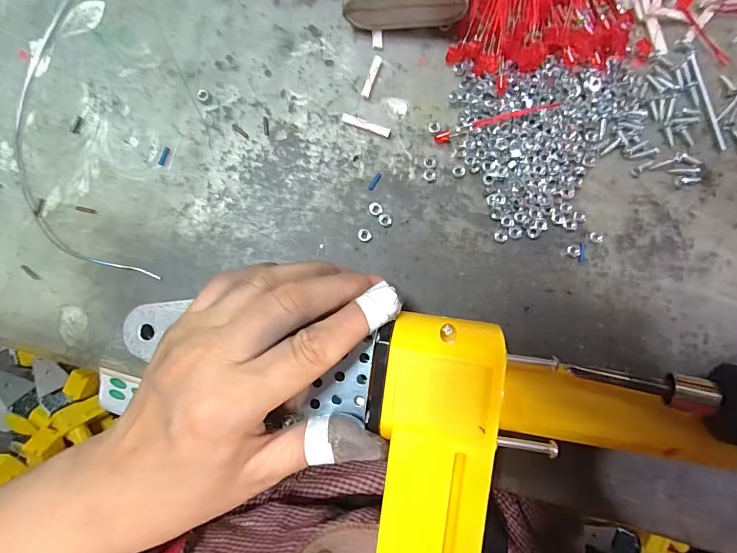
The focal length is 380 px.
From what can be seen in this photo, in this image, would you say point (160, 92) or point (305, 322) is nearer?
point (305, 322)

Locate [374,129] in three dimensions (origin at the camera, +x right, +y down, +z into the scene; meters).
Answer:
(0.004, -0.082, 0.211)

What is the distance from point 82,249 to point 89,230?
0.037 ft

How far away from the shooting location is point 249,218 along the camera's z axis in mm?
211

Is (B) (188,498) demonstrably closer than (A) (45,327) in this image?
Yes

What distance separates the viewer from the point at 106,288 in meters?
0.211

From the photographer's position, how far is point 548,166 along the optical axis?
0.206 meters

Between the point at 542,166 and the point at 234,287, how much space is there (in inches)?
6.72

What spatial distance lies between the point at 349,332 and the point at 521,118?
0.486 ft

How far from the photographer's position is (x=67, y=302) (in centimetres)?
21.1

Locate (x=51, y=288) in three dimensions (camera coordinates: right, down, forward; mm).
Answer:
(-176, 7, 211)

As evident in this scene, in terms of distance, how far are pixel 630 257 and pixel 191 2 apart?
0.284m

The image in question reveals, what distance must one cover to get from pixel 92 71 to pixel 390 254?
196mm

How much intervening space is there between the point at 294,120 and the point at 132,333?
0.468ft

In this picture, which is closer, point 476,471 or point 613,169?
point 476,471

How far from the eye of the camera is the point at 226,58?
0.213 m

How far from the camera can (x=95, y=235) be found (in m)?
0.212

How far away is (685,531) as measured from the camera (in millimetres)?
204

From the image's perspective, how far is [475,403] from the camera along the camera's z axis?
15.4 centimetres

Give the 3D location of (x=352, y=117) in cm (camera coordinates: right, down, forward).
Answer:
(-0.9, -8.8, 21.1)

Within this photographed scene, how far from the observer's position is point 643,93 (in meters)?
0.209
